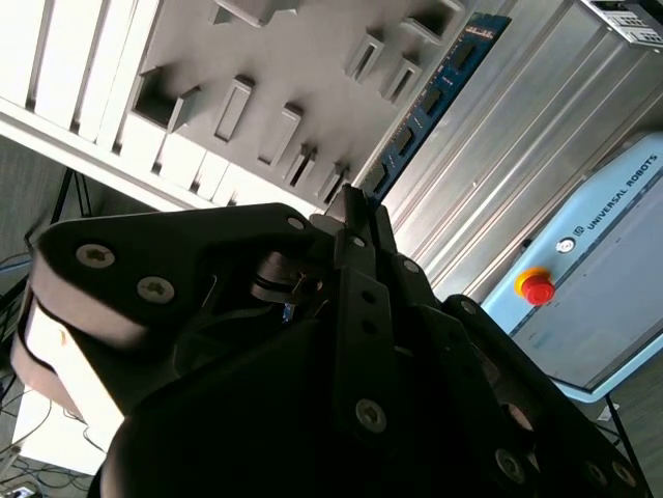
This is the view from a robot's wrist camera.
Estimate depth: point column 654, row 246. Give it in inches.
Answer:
About 15.9 in.
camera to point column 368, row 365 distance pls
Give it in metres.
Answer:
It's roughly 0.078 m from the lens.
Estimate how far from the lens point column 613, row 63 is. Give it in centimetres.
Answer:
Close to 34.3 cm.
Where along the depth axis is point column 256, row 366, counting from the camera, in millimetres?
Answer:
Close to 73 mm.
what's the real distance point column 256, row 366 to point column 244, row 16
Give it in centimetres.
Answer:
approx 19.1 cm
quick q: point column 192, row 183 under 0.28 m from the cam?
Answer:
no
